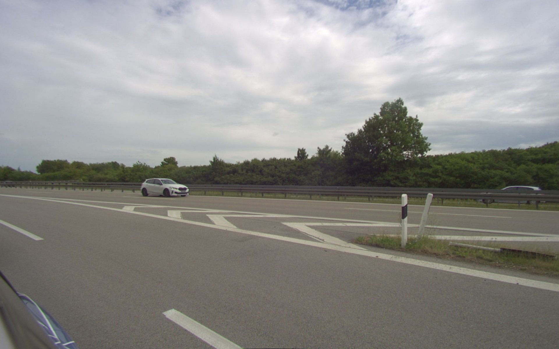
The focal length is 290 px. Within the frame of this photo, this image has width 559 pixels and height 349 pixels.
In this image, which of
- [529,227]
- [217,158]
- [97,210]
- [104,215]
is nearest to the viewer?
[529,227]

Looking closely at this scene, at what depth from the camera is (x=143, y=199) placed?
20630 mm

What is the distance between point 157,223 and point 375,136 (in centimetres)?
3521

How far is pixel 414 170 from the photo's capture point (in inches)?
1437

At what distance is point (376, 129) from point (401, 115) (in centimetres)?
334

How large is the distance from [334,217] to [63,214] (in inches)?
438

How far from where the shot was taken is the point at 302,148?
156 feet

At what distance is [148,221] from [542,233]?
449 inches

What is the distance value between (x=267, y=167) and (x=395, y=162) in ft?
63.2

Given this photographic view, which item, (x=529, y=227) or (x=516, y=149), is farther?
(x=516, y=149)

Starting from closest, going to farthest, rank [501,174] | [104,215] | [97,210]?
[104,215], [97,210], [501,174]

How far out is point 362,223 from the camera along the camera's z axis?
9.01 metres

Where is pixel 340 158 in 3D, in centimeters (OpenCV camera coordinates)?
(949, -204, 4209)

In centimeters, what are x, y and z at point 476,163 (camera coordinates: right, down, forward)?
(2168, -108, 3133)

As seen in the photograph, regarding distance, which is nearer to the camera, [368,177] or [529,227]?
[529,227]

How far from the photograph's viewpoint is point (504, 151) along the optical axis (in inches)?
1304

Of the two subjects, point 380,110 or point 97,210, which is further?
point 380,110

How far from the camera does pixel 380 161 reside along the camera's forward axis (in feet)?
118

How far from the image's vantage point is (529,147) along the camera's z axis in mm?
32709

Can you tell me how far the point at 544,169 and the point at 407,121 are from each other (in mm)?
14229

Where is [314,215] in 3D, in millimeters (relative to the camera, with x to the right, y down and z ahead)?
(1482, 1555, 10972)

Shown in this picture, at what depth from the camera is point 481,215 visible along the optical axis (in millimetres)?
10997

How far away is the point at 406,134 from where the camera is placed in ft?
134
